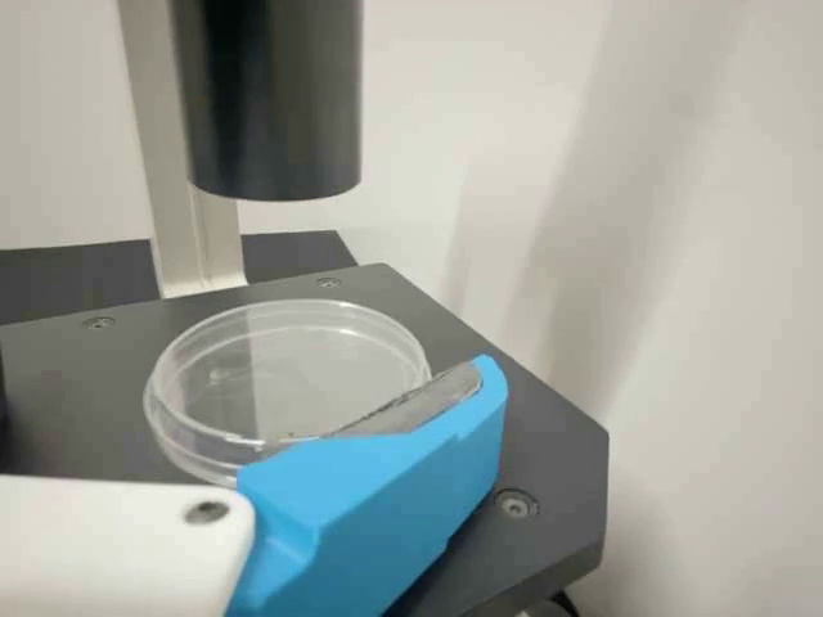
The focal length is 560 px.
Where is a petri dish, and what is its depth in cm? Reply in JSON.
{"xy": [284, 366], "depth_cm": 19.3}
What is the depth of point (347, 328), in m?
0.211
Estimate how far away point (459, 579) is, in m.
0.131
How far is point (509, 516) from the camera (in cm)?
14.7
